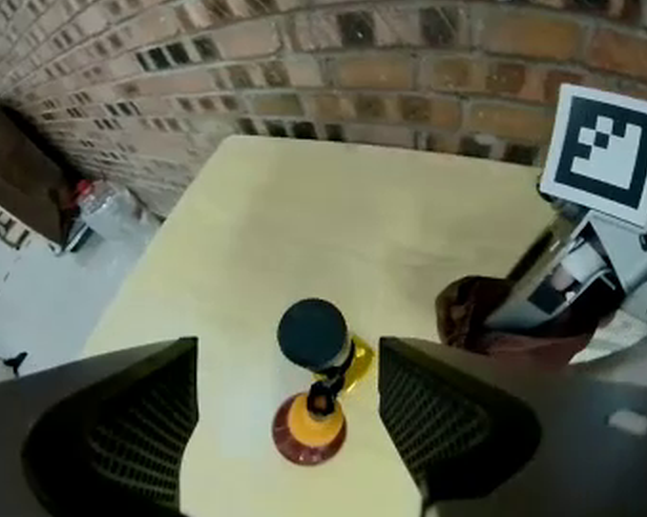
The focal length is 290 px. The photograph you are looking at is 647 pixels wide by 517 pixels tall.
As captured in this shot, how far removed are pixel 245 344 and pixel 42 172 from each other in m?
1.746

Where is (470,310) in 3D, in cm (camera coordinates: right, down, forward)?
(11.2, 4.2, 21.5)

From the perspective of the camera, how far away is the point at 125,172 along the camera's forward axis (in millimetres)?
1085

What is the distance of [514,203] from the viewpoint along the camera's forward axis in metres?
0.364

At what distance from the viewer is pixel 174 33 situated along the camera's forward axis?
1.162 ft

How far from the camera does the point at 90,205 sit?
3.638ft

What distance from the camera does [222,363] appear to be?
344 millimetres

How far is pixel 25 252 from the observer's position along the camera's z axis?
1.747m

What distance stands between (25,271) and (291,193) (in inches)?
103.42

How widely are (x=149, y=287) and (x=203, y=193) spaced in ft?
0.632

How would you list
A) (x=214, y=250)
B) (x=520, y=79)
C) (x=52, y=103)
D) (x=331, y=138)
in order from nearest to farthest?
(x=520, y=79), (x=214, y=250), (x=331, y=138), (x=52, y=103)

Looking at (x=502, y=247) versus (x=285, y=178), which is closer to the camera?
(x=502, y=247)

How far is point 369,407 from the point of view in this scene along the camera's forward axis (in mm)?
297

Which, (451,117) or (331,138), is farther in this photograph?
(331,138)

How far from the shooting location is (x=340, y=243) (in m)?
0.391

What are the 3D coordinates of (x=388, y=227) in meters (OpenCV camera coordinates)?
(0.088, -0.040, 0.388)

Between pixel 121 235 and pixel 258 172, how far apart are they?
1.237m

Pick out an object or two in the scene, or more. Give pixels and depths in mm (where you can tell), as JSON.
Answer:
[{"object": "small bottle", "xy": [310, 426]}, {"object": "yellow table", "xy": [283, 222], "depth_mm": 425}]
